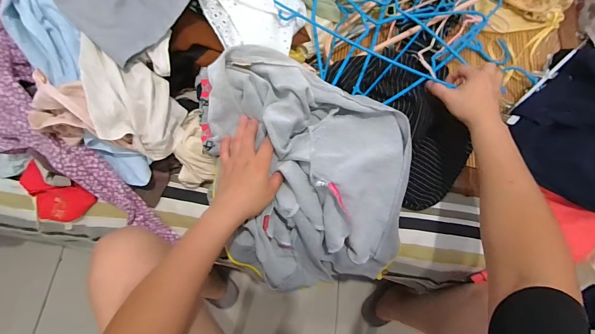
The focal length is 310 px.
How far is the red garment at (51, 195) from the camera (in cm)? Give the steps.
Edges: (19, 177), (85, 214)
True size ≈ 12.4 cm
Apparent size = √((85 - 19)² + (214 - 177)²) = 76 px
Depth = focal length × true size / apparent size = 310 × 12.4 / 76 = 50.6 cm
